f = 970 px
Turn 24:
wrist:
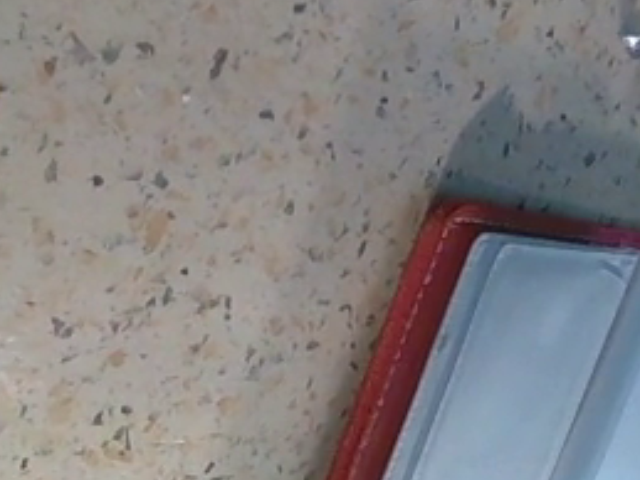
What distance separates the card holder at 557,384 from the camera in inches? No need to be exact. Approximately 8 inches
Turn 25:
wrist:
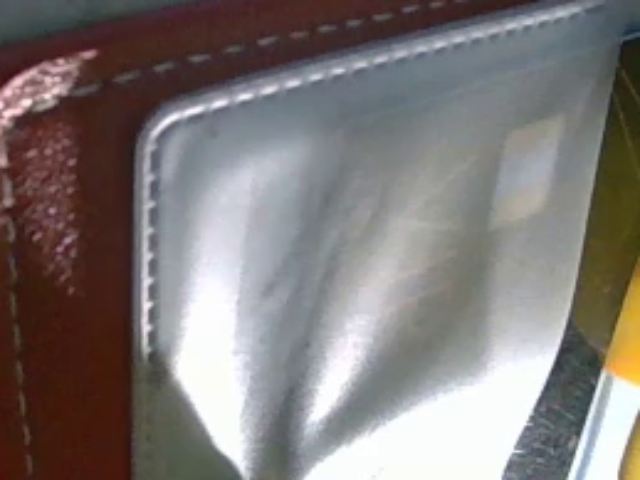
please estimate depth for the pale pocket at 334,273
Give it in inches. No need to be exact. Approximately 3 inches
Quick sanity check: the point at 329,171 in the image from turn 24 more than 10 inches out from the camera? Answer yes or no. No
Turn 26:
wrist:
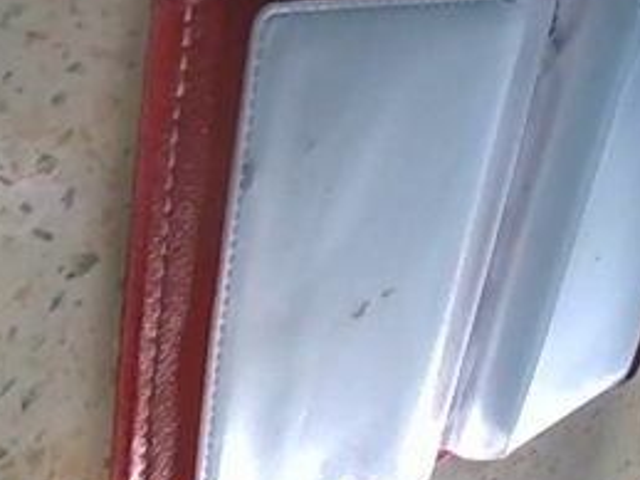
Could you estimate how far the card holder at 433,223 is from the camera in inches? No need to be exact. Approximately 6 inches
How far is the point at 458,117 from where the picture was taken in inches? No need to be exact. Approximately 6 inches
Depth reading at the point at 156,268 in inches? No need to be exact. Approximately 5 inches
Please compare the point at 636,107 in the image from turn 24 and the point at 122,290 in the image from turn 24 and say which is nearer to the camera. The point at 122,290 in the image from turn 24
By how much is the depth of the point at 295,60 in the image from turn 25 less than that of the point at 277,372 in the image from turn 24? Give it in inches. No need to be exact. 4 inches
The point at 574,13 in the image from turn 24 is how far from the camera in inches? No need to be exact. Approximately 7 inches
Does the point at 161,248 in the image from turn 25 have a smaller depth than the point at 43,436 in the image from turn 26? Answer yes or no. Yes
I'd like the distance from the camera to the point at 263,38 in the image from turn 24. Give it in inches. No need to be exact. Approximately 5 inches
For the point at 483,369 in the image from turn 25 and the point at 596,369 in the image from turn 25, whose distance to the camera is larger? The point at 596,369 in the image from turn 25
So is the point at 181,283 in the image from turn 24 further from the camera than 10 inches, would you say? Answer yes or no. No
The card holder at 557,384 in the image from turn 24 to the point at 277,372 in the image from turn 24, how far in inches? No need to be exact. Approximately 3 inches
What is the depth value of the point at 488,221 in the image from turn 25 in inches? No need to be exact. Approximately 4 inches
